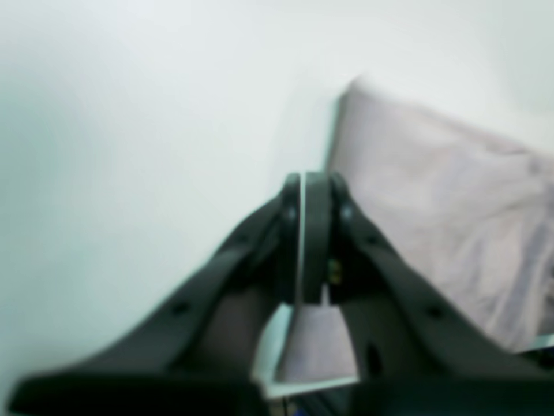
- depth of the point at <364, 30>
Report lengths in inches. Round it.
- Approx. 6 in
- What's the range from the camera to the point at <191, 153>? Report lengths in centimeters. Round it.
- Approx. 14 cm
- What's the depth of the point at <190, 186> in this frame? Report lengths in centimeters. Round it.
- Approx. 14 cm
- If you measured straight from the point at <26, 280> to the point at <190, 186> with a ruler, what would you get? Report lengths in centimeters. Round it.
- Approx. 7 cm
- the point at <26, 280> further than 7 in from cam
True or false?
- False
